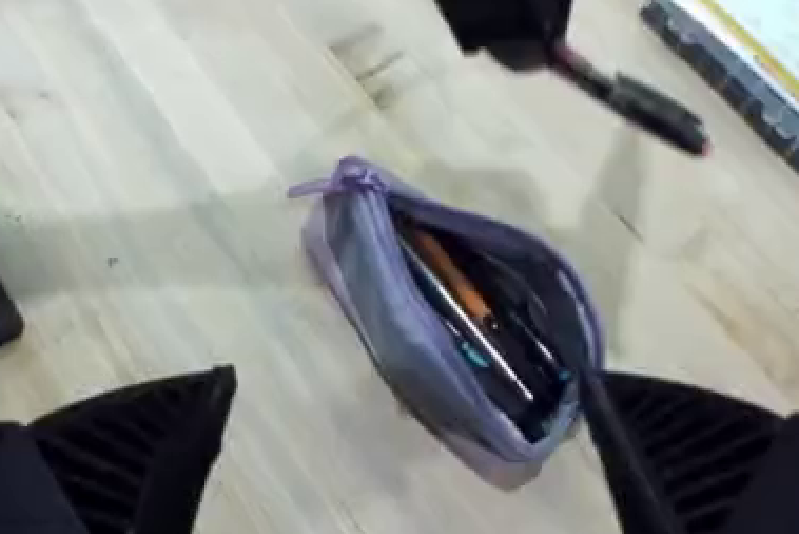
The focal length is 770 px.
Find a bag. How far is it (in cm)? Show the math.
Position in the image: (369, 199)
Endpoints: (330, 177), (574, 422)
Apparent span = sqrt((574 - 330)**2 + (422 - 177)**2) = 346 px
Physical span ~ 20.8 cm
Distance = focal length * physical span / apparent span = 770 * 20.8 / 346 = 46.3 cm
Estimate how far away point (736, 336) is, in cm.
51.9
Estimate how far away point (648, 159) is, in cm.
57.3
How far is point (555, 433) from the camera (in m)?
0.458
